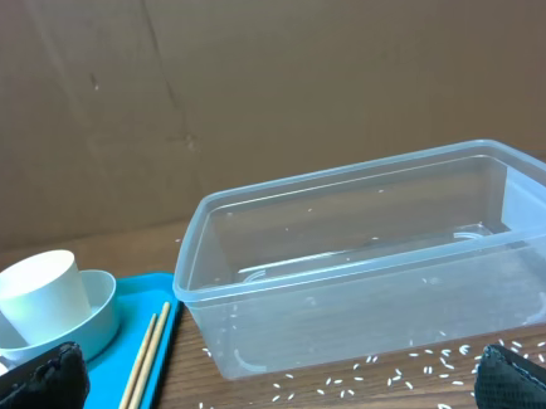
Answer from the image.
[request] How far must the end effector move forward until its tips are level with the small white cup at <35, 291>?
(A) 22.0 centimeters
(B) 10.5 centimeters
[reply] (A) 22.0 centimeters
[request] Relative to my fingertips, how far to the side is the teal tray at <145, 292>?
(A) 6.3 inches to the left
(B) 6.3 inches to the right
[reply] (A) 6.3 inches to the left
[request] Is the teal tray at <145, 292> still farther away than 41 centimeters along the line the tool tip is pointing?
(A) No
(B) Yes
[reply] (A) No
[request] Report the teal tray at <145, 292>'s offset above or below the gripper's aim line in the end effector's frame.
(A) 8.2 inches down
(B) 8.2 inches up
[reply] (A) 8.2 inches down
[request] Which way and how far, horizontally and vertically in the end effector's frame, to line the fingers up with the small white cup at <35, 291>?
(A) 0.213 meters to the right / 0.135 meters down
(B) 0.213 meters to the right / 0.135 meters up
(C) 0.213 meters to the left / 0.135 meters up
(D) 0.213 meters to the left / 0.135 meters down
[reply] (D) 0.213 meters to the left / 0.135 meters down
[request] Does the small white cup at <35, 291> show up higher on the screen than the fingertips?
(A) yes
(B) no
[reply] (A) yes
